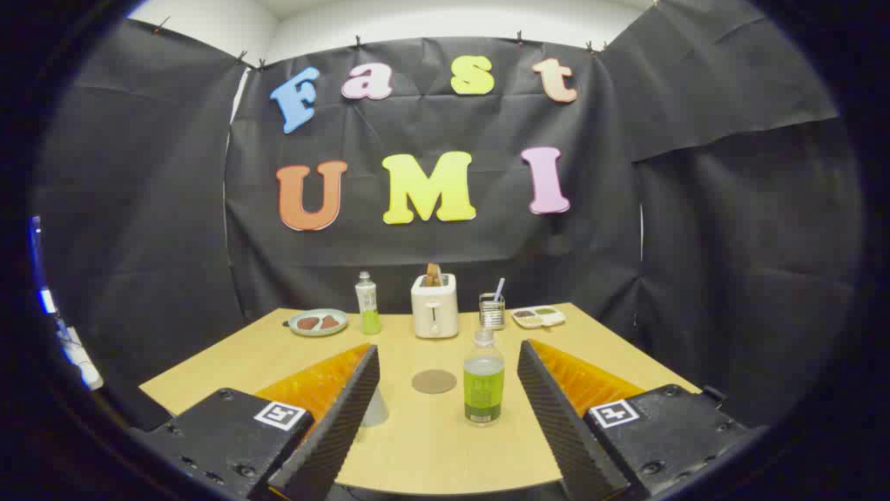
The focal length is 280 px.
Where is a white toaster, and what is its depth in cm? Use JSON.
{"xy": [434, 307], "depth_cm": 72.4}
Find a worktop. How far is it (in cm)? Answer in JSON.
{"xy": [234, 361], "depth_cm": 46.3}
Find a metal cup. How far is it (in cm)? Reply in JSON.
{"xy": [492, 309], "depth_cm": 78.9}
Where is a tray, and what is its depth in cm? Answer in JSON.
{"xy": [539, 316], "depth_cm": 79.2}
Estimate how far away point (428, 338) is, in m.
0.737
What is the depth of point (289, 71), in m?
0.985
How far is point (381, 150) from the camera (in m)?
1.036
